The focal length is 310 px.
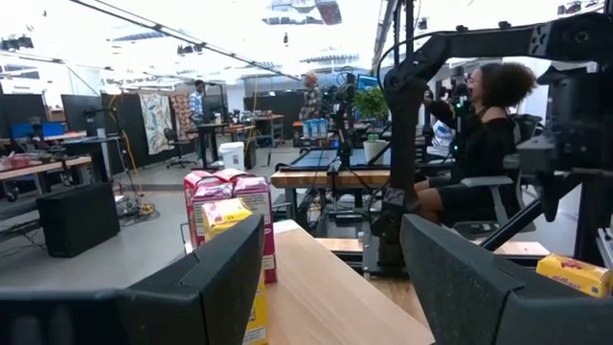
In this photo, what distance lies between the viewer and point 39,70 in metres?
4.352

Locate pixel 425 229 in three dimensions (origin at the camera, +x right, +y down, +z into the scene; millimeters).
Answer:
(34, 16, 90)

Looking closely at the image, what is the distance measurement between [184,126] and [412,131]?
16.563 feet

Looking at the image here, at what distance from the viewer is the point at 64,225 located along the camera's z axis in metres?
2.673

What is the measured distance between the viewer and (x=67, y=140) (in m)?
3.394

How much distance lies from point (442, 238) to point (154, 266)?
2.851 m

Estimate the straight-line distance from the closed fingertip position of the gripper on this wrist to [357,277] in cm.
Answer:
30.0

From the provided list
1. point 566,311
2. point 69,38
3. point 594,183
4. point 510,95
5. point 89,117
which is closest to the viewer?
point 566,311

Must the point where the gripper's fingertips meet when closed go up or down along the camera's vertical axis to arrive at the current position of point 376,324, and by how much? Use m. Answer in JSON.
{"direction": "down", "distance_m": 0.126}

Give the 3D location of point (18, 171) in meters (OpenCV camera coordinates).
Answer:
(-2.460, -0.032, 2.602)

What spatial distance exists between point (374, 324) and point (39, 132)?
425.1 cm

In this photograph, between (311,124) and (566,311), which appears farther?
(311,124)

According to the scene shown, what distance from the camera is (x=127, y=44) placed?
486.2 centimetres

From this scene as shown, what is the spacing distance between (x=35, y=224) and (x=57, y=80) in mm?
2576

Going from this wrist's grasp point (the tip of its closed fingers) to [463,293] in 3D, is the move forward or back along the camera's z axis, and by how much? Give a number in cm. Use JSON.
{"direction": "back", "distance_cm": 3.8}

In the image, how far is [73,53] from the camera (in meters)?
4.493

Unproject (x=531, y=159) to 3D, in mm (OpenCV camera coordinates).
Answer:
(303, -21, 418)

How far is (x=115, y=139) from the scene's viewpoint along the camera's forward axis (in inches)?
139.93

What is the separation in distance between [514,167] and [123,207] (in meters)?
4.043

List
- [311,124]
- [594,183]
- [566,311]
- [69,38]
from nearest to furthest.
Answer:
[566,311]
[594,183]
[311,124]
[69,38]

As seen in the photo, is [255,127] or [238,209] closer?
[238,209]

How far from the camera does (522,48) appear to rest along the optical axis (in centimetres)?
43.9

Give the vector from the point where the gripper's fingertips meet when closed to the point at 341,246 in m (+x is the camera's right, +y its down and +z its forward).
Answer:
(0.074, 0.165, 0.684)

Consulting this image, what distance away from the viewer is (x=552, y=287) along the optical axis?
0.060 metres

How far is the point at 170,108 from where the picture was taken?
4.895 meters

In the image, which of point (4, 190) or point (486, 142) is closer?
point (486, 142)

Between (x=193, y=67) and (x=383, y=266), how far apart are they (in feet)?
17.472
